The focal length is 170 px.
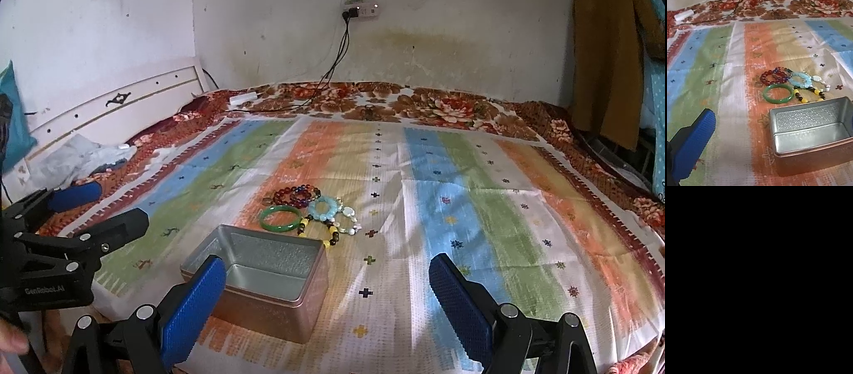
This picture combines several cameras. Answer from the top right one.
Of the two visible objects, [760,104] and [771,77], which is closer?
[760,104]

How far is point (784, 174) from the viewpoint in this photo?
235 mm

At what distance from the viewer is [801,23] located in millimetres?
779

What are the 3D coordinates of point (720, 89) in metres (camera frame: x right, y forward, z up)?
(-0.103, 0.425, 0.006)

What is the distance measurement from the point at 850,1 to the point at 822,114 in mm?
1101

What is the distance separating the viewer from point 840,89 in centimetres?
38.3

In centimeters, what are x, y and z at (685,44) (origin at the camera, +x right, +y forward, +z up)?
(-34.4, 68.5, 20.5)

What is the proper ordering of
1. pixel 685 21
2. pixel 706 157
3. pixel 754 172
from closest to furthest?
pixel 754 172 → pixel 706 157 → pixel 685 21

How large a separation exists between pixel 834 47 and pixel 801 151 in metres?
0.487

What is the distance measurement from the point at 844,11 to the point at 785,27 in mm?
509

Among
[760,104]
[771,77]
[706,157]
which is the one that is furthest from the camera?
[771,77]

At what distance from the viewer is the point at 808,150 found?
201 mm

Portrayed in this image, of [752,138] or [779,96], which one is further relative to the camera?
[779,96]

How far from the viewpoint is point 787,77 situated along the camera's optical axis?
0.449m

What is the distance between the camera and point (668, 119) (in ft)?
1.142

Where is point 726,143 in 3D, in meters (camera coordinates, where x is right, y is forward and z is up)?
(-0.063, 0.297, -0.094)

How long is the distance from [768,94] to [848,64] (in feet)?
0.897

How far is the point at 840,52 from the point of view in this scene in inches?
20.12

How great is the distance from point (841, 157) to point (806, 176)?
60 mm

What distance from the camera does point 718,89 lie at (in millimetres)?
428

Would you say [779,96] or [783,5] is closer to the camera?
[779,96]

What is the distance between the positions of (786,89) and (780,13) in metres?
0.685

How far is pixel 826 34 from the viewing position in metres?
0.653
